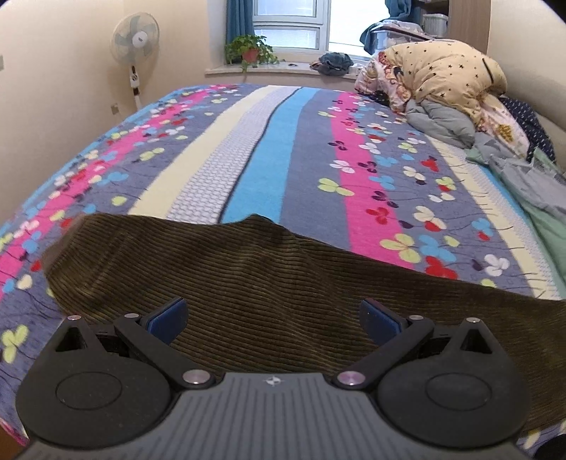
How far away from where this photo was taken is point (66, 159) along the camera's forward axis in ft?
4.459

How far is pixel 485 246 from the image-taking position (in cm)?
43.2

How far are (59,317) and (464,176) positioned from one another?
1.050 m

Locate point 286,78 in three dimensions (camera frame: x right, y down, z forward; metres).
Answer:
(0.080, -1.228, 1.777)

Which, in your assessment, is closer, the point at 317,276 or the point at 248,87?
the point at 317,276

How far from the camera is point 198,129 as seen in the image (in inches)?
31.72

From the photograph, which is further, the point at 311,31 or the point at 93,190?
the point at 311,31

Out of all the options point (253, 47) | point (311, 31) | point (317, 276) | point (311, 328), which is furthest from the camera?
point (311, 31)

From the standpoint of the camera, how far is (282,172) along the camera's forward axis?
1.924 ft

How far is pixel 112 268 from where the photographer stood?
1.000 feet

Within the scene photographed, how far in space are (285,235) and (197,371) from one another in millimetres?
324

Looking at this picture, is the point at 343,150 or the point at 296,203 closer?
the point at 296,203

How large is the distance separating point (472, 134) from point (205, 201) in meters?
1.040

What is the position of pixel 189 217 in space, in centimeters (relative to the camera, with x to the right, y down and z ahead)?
(-15.4, -3.4, 45.3)

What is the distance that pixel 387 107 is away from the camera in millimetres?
1178

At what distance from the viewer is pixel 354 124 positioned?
925 mm

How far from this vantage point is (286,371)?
25.3 centimetres

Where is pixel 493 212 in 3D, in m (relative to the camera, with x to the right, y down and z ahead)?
(0.589, -0.065, 0.531)

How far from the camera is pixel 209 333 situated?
0.278 meters

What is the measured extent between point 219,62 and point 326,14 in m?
1.201

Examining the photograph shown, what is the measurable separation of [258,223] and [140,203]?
27.4 centimetres

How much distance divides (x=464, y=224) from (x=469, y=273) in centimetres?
16.5

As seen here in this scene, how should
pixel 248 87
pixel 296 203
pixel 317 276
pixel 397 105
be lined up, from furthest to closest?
pixel 248 87, pixel 397 105, pixel 296 203, pixel 317 276
